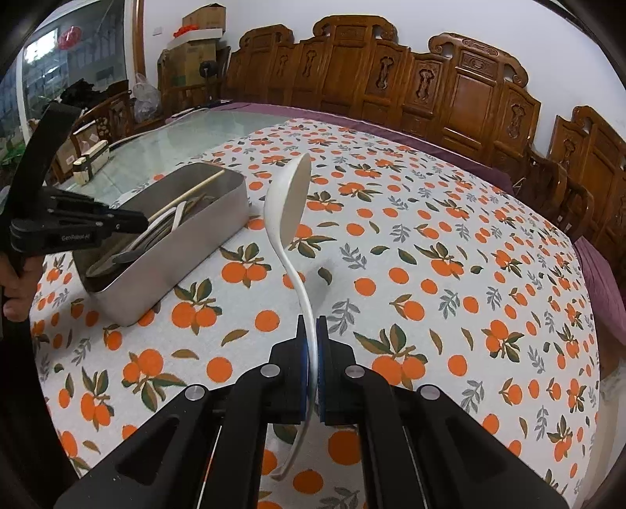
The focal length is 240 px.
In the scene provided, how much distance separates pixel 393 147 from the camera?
1.649 ft

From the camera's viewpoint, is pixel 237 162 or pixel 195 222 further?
pixel 237 162

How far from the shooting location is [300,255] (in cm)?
24.7

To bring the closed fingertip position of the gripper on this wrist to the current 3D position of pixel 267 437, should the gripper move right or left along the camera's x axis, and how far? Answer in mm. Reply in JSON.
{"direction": "left", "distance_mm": 31}

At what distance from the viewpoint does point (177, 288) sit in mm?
210

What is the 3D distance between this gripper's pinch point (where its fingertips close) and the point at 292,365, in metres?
0.046

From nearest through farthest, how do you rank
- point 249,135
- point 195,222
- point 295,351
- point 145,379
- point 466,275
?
point 295,351
point 145,379
point 195,222
point 466,275
point 249,135

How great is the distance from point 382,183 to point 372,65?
109.7 cm

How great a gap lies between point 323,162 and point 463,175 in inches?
12.83

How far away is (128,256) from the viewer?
0.216 m

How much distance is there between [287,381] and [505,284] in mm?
296

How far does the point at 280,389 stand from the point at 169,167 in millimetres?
510

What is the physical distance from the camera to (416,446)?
0.178ft

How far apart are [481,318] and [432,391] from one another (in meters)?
0.190

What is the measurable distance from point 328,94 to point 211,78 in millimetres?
993

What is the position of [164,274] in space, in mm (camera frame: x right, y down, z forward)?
(-136, 10, 194)

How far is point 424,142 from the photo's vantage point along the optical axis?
913mm

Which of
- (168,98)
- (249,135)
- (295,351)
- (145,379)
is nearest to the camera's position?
(295,351)

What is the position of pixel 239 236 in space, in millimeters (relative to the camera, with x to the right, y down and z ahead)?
(-81, -31, 263)

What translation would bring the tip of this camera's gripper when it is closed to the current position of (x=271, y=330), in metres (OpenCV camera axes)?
(-0.034, 0.017, 0.060)

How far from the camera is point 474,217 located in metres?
0.321

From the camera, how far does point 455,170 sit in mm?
451

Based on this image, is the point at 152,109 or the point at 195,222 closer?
the point at 195,222

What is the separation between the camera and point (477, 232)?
29.5cm

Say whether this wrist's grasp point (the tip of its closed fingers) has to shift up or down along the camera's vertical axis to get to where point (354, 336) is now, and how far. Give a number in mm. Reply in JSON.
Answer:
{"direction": "down", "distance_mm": 22}

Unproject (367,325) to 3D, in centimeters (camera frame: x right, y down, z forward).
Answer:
(4.7, 5.1, 19.5)

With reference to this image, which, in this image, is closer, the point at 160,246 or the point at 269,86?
the point at 160,246
